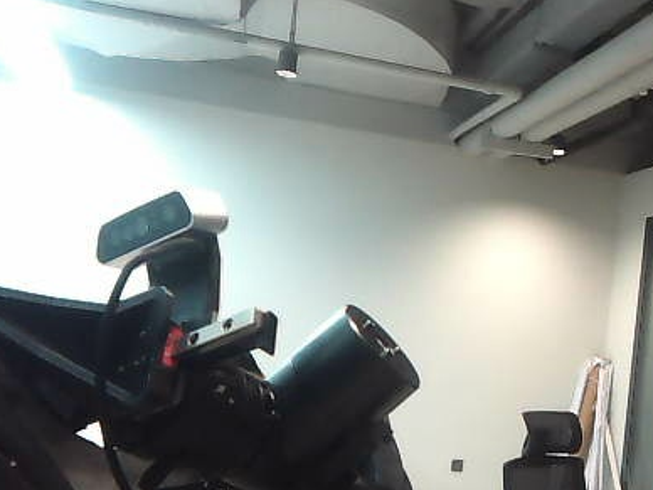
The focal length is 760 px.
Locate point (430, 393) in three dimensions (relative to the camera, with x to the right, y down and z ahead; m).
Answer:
(0.654, 0.944, 4.776)

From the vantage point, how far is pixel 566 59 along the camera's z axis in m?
4.12

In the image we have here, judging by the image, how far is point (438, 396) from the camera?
188.34 inches

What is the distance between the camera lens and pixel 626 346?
494.5 centimetres

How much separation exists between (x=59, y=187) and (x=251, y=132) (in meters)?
1.13

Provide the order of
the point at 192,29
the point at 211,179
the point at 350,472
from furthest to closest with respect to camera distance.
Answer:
the point at 211,179, the point at 192,29, the point at 350,472

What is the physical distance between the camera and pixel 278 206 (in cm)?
478.1

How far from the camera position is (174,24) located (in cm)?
395.2

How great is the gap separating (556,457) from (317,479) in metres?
2.28

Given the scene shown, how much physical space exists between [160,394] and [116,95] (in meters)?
4.61

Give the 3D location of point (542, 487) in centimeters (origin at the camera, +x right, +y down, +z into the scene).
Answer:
(71.9, 81.1, 244.2)

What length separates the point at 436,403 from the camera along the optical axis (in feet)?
15.66

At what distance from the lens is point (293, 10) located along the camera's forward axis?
398.8cm

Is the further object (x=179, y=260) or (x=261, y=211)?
(x=261, y=211)

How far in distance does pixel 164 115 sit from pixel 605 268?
121.16 inches

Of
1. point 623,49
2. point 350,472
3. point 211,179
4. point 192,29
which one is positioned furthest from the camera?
point 211,179

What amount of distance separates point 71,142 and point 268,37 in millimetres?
1325

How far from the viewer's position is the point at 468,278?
498.4 cm

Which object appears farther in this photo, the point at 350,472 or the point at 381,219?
the point at 381,219

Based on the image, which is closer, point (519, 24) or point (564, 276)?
point (519, 24)

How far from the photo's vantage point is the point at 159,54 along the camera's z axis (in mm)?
4649

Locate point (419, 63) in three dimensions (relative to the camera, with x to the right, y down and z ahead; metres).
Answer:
(0.530, -1.022, 4.377)

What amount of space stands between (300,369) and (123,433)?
93 millimetres
